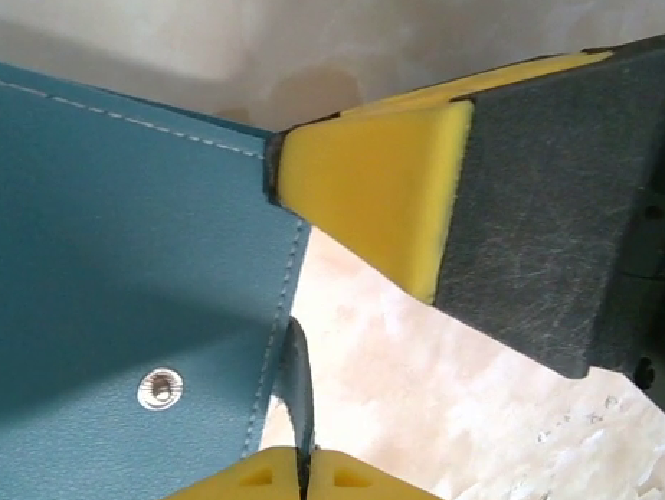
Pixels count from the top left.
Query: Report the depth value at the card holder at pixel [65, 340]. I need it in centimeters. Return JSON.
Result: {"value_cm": 10.0}
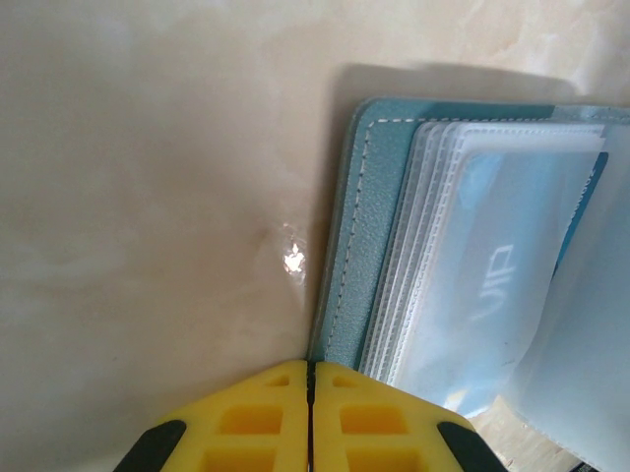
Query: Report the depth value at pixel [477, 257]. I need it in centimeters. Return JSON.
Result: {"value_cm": 8.5}
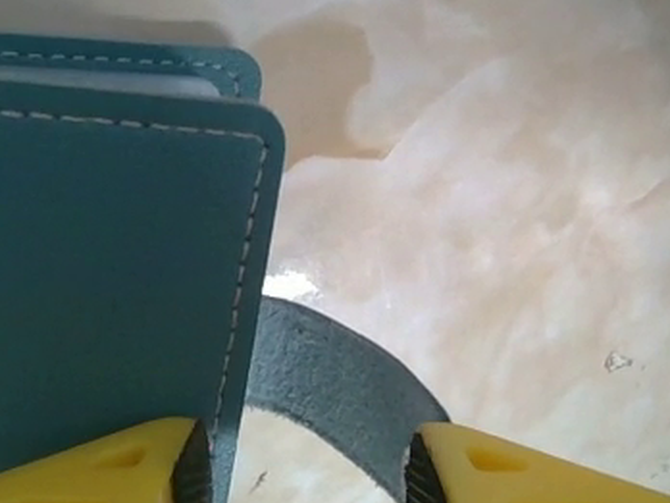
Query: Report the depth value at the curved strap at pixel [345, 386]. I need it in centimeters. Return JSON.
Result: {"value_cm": 13.0}
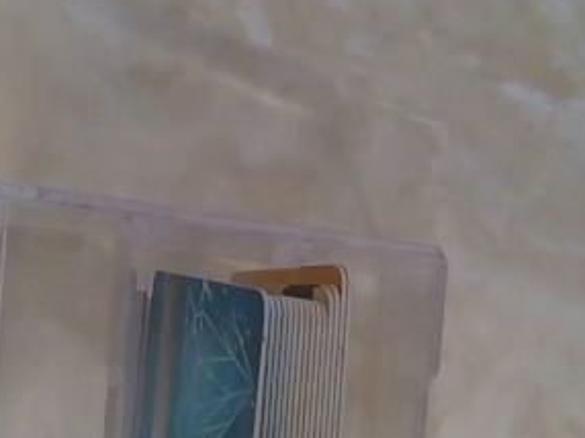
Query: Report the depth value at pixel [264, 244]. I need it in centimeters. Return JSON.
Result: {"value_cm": 18.8}
